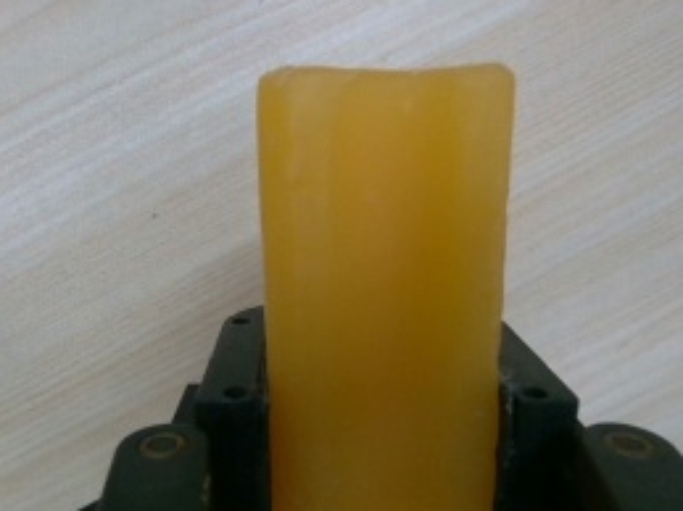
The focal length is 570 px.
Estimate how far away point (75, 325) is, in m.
0.18
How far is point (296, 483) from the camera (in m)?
0.08
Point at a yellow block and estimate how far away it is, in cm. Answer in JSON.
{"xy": [386, 143], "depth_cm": 6.7}
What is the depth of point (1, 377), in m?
0.17
